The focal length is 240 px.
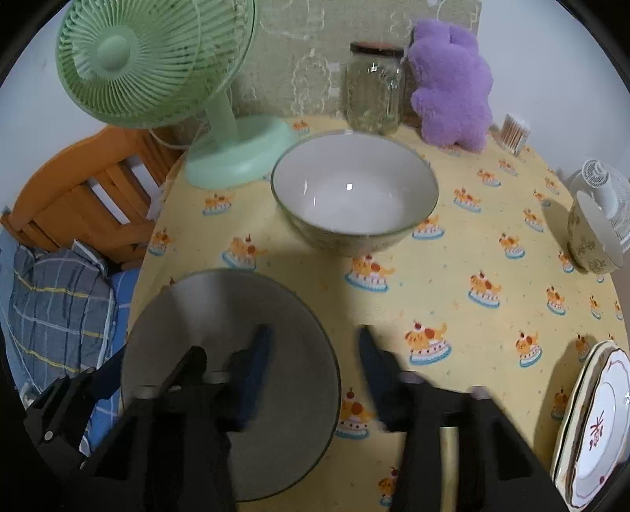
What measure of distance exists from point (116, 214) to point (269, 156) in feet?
1.713

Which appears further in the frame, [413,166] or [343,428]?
[413,166]

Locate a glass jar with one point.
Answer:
(374, 91)

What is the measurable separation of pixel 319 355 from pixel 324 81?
39.6cm

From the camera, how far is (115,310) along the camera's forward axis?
0.512 meters

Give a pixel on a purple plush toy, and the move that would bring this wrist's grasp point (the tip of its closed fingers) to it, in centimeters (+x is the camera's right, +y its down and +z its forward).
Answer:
(449, 86), offset (18.5, -28.6, 9.1)

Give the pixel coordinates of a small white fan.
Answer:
(602, 189)

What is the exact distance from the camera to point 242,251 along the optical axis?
0.221 meters

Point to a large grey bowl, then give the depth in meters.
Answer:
(221,303), 0.139 meters

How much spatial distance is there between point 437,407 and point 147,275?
0.267 meters

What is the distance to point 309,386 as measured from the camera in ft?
0.354

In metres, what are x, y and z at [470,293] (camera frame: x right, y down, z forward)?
(0.142, 0.021, 0.185)

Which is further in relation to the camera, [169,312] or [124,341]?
[124,341]

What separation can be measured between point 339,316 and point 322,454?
113mm

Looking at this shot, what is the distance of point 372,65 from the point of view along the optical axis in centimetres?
21.5

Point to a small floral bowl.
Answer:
(591,240)

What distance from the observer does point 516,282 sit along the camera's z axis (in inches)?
7.22

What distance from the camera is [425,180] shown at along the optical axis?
0.545 ft

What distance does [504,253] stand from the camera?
0.659 feet

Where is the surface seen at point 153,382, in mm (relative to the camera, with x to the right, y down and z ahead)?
(-99, 70, 114)

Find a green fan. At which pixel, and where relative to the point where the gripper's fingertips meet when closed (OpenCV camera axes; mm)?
(177,86), offset (-110, -183, 1)

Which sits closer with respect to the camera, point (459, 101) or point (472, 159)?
point (459, 101)

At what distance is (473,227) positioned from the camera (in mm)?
219
